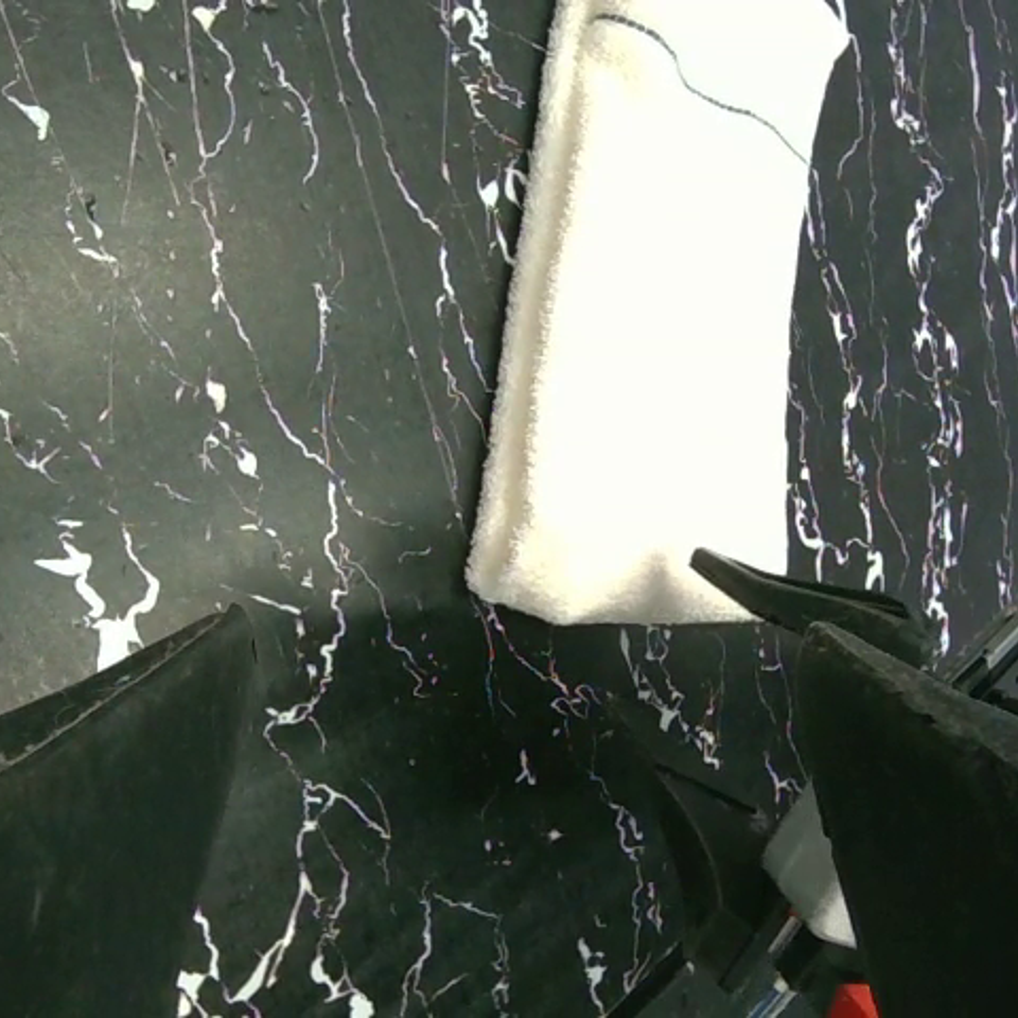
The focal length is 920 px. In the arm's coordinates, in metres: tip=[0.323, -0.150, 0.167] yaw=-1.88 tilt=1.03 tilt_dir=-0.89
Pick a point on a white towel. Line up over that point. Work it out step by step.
White towel: at (637, 418)
Going straight down, the gripper lands at: (171, 553)
Error right in the image ≈ 0.178 m
Error up in the image ≈ 0.042 m
Image right, in the arm's axes = (cos(yaw), sin(yaw)) = (cos(-1.88), sin(-1.88)) = (-0.304, -0.953)
Image up, in the arm's axes = (-sin(yaw), cos(yaw)) = (0.953, -0.304)
Move = error right * image right + error up * image up = 0.178 * (-0.304, -0.953) + 0.042 * (0.953, -0.304) = (-0.014, -0.182) m
Goal = tip + move = (0.323, -0.150) + (-0.014, -0.182) = (0.309, -0.332) m
Length of the move = sqrt((-0.014)^2 + (-0.182)^2) = 0.183 m
Lined up already (within 0.02 m)? 0.183 >= 0.02, so no
